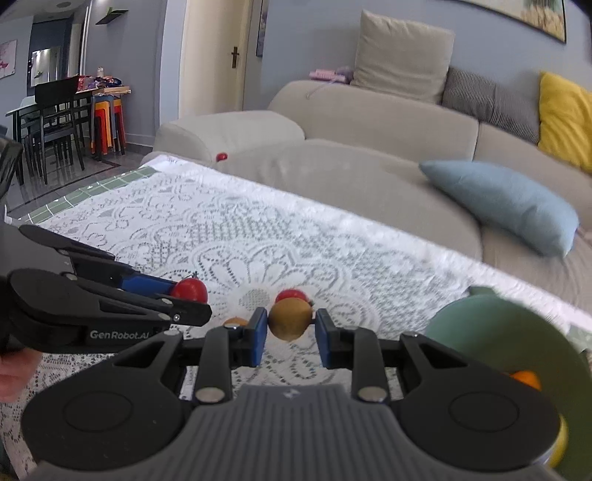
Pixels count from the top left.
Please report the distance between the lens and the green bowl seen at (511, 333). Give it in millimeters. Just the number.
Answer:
187
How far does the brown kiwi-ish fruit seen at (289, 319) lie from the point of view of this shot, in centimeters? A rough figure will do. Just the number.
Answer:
14
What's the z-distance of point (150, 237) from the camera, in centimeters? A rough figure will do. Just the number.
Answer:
36
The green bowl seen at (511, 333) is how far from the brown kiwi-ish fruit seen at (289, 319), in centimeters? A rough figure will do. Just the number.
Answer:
21
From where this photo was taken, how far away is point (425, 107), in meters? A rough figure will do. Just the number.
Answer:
0.98
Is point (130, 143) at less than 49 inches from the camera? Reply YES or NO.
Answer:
NO
